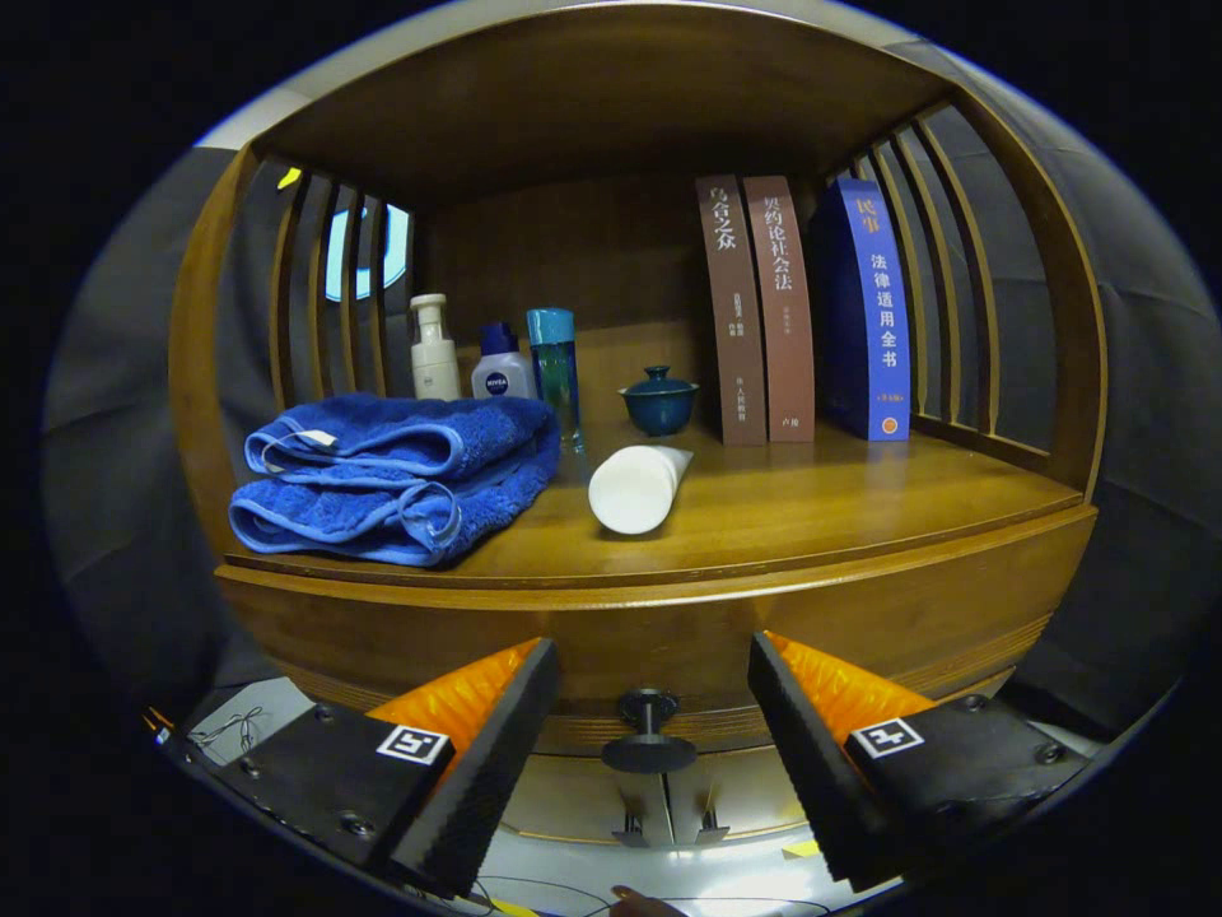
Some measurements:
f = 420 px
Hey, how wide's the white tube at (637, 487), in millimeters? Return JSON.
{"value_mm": 36}
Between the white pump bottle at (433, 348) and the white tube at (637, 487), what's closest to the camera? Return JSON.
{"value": "white tube"}
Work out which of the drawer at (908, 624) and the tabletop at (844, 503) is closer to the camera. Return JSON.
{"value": "drawer"}
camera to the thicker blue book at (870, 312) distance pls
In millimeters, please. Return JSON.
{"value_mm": 270}
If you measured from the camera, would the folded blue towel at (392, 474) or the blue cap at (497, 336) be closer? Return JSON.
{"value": "folded blue towel"}
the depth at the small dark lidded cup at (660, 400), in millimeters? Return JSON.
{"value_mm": 348}
